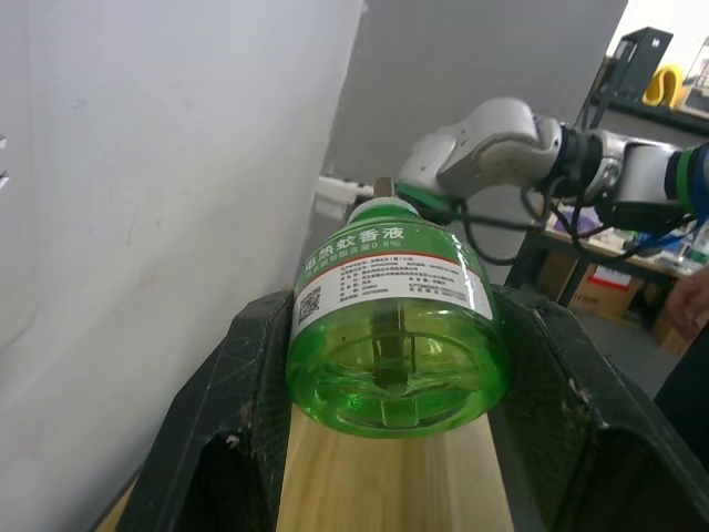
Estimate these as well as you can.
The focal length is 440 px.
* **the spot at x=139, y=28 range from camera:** 19.9 cm
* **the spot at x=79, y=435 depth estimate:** 25.2 cm
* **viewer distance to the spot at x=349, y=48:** 59.9 cm
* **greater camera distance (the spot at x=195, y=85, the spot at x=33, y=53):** the spot at x=195, y=85
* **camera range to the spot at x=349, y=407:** 8.5 cm
